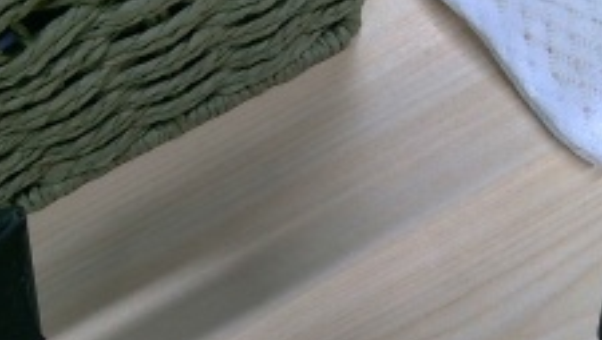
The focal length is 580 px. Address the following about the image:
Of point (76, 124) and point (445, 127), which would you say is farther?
point (445, 127)

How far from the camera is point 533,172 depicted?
0.170 m

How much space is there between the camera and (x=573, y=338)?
15.3 cm

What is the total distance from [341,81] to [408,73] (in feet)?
0.067

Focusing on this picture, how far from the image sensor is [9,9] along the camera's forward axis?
102 millimetres

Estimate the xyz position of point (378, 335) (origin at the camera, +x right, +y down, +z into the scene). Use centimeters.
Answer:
(2.1, 4.5, 15.4)

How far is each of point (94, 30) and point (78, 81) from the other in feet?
0.048

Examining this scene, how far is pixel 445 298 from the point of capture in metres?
0.157

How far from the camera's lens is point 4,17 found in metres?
0.102

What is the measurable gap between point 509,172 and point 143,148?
0.349 ft

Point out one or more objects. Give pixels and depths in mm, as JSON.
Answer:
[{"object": "basket", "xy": [44, 54], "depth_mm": 116}]

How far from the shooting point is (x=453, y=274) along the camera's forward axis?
0.523 ft

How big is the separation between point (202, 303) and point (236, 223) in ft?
0.081

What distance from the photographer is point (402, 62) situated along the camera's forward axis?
0.183m

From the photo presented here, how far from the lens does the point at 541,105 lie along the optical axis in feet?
0.571

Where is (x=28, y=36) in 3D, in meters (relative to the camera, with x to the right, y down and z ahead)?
(-0.052, -0.025, 0.110)
